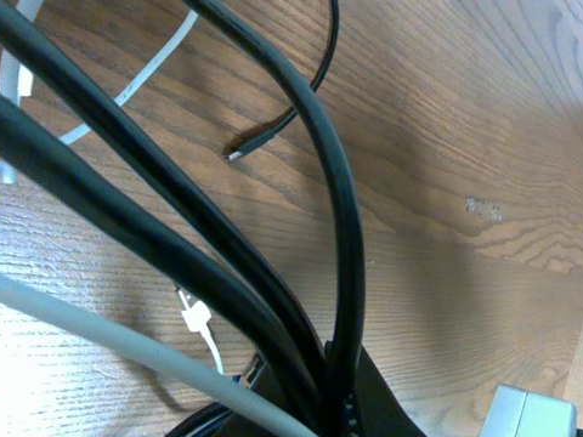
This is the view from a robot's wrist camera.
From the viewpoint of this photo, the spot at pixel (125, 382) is 8.4in away.
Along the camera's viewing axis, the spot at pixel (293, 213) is 10.1in out.
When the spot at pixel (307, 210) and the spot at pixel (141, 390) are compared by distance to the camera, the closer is the spot at pixel (141, 390).
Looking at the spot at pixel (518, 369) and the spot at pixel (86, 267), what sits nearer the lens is the spot at pixel (86, 267).
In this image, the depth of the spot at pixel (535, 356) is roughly 23.3in.
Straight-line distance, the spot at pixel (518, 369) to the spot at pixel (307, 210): 19.4in.
